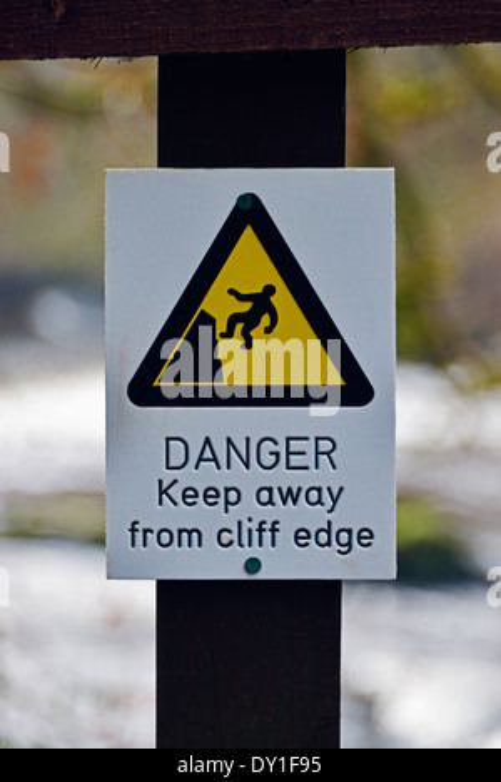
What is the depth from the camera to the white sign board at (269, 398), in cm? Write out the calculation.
Edges: (256, 168), (256, 579)
True size across the line of sight ≈ 20.6 cm
Size in the image = 579 − 168 = 411 px
Focal length ≈ 5600 px
Depth = focal length × true size ÷ size in the image = 5600 × 20.6 ÷ 411 = 280.7 cm
